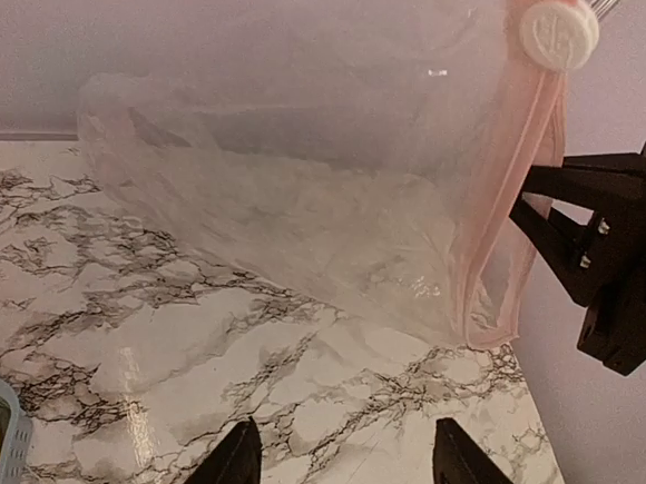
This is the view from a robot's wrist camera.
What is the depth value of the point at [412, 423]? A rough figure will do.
Approximately 16 in.
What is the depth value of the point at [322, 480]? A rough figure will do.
Approximately 13 in.
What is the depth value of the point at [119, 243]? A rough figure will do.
Approximately 14 in.
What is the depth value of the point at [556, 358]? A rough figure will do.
Approximately 21 in.
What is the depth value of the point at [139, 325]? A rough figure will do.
Approximately 13 in.
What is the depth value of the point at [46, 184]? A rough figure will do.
Approximately 13 in.
